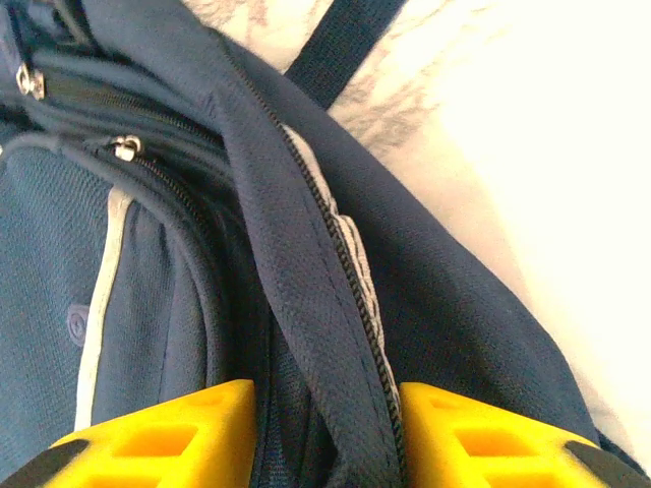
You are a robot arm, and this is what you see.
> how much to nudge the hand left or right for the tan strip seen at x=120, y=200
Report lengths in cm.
About 6.5 cm left.
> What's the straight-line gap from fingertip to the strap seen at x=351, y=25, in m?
The strap seen at x=351, y=25 is 0.122 m away.
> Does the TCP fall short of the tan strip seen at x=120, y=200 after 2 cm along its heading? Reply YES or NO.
YES
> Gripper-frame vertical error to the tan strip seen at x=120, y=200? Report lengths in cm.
Move 3.3 cm up.
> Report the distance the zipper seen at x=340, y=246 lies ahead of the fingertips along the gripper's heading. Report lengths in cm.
Around 0.9 cm to go.
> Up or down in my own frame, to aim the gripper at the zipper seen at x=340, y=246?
Shift up.
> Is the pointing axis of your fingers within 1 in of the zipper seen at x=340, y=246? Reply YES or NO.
NO
